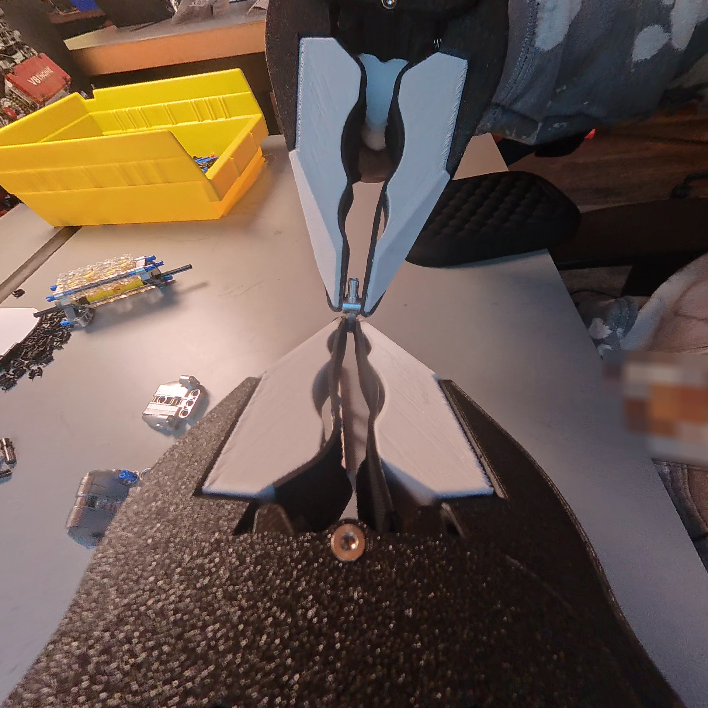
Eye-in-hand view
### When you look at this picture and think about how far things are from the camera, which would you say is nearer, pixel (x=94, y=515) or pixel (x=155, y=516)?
Pixel (x=155, y=516)

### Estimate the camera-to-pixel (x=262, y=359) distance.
0.245 meters

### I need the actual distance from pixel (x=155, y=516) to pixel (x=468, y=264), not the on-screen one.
0.295 meters

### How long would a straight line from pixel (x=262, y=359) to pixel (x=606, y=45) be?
0.298 meters

